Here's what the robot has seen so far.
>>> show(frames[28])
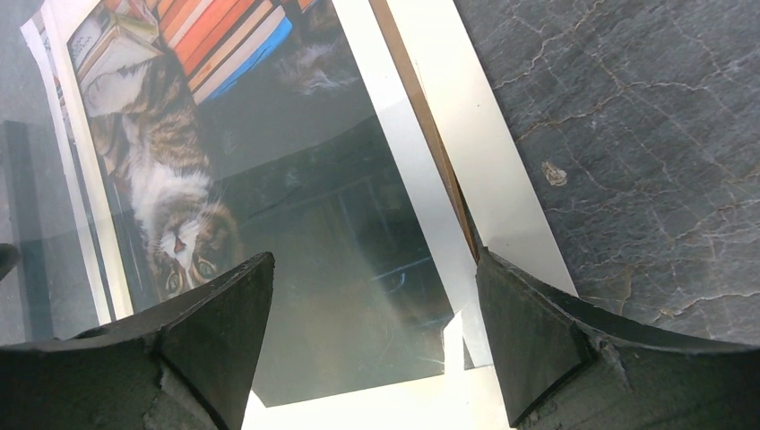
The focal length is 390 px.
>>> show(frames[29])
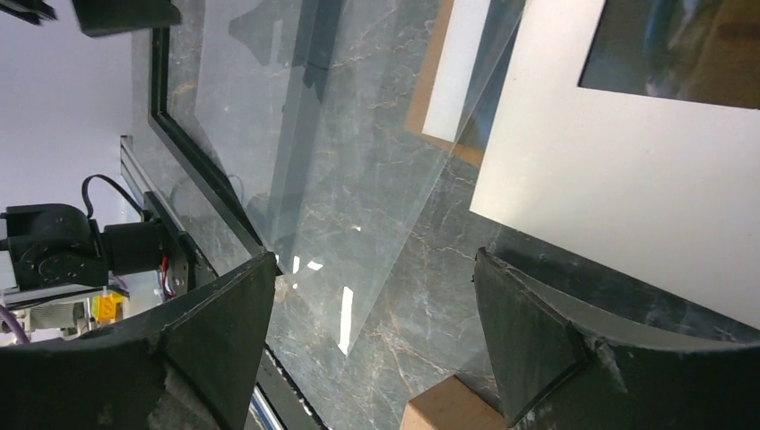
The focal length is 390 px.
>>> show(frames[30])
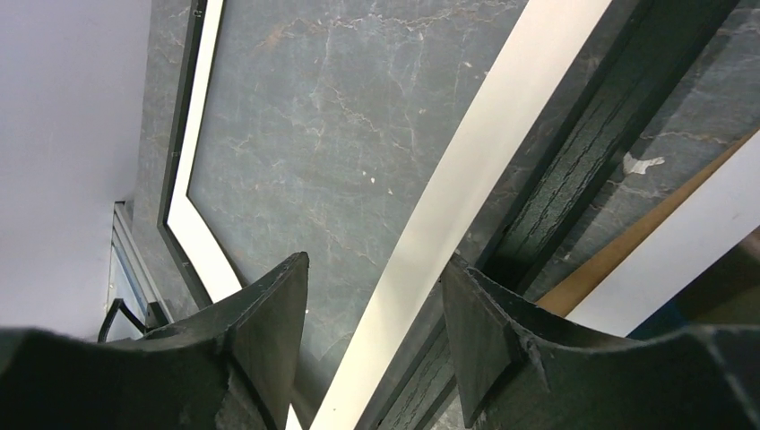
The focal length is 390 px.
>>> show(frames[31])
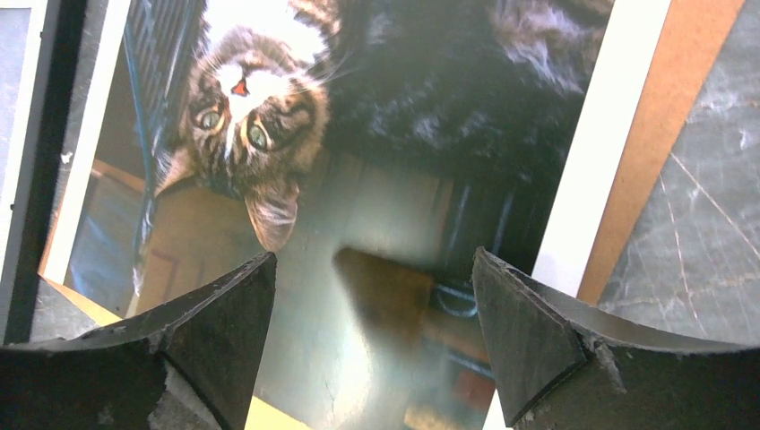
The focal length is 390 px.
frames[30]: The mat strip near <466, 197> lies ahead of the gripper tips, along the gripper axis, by 2.0 centimeters.
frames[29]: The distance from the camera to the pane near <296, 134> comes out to 24.9 centimeters.
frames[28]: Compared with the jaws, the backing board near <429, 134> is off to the right.
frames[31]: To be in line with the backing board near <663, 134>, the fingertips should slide 10.0 centimeters right.
